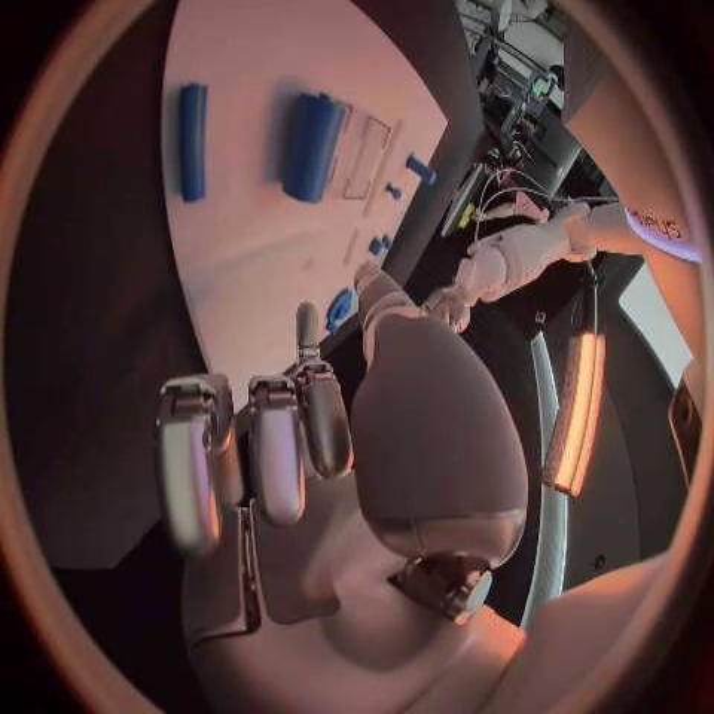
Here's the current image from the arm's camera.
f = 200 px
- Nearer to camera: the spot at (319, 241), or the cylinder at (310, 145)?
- The cylinder at (310, 145)
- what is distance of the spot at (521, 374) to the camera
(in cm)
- Approximately 174.9 cm
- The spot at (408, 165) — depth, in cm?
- Approximately 22.9 cm
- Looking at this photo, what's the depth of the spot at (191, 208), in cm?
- Approximately 8.6 cm
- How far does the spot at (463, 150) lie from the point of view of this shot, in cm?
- Approximately 37.0 cm
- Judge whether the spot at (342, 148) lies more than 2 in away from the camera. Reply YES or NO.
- YES
